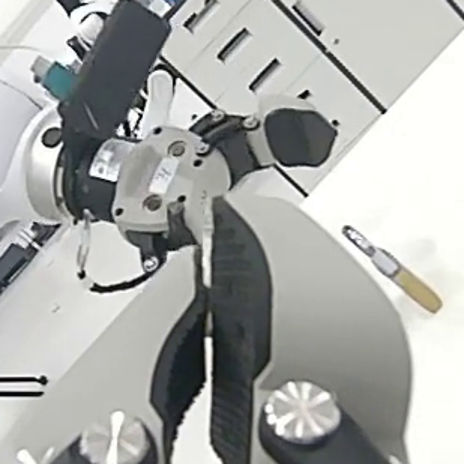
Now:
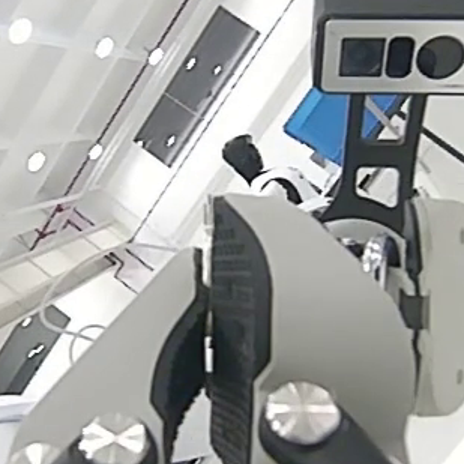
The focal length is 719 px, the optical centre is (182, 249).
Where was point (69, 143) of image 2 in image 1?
out of view
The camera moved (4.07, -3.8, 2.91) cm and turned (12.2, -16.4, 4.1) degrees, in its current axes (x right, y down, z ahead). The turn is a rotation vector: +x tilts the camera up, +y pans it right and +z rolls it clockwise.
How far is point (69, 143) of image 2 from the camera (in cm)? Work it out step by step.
In image 1: out of view, so can't triangulate
Depth ≈ 640.1 cm
